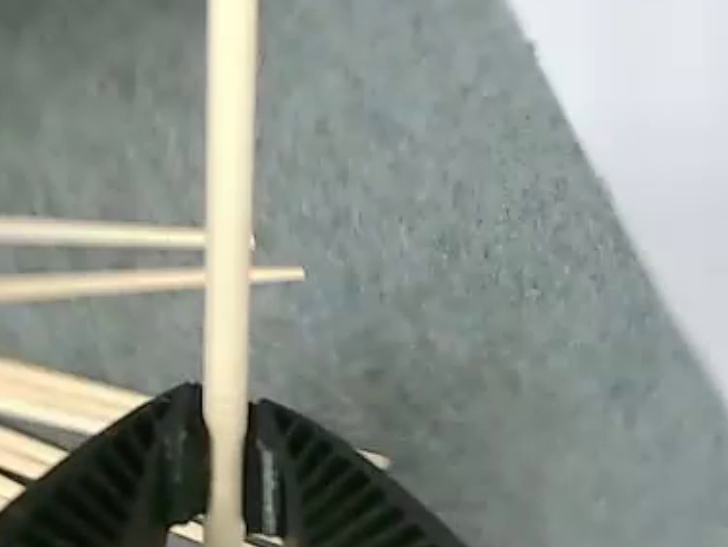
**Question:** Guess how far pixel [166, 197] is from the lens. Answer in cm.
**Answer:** 31.6 centimetres from the camera.

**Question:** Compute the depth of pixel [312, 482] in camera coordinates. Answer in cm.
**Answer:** Looks like 11.1 centimetres.

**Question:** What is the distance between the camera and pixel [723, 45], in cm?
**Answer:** I'd estimate 36.7 centimetres.

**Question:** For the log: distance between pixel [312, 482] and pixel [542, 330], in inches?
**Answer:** My estimate is 11.7 inches.

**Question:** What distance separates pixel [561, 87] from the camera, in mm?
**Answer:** That's 415 millimetres.

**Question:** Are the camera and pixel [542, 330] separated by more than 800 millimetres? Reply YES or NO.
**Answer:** NO

